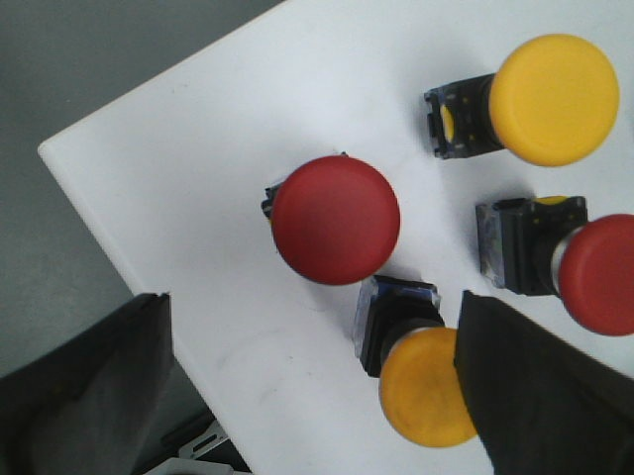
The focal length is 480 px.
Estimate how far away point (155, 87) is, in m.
0.204
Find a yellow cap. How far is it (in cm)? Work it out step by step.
Pixel: (553, 101)
Edge pixels: (515, 153), (594, 46)
Size in the image = sqrt((594 - 515)**2 + (153 - 46)**2) = 133 px
True size ~ 3.8 cm
Depth = focal length * true size / size in the image = 480 * 3.8 / 133 = 13.7 cm
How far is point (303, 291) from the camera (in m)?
0.219
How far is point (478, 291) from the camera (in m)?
0.226
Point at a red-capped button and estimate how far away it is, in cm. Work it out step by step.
Pixel: (335, 217)
Edge pixels: (307, 163), (364, 277)
Size in the image = sqrt((364 - 307)**2 + (277 - 163)**2) = 127 px
True size ~ 3.8 cm
Depth = focal length * true size / size in the image = 480 * 3.8 / 127 = 14.4 cm
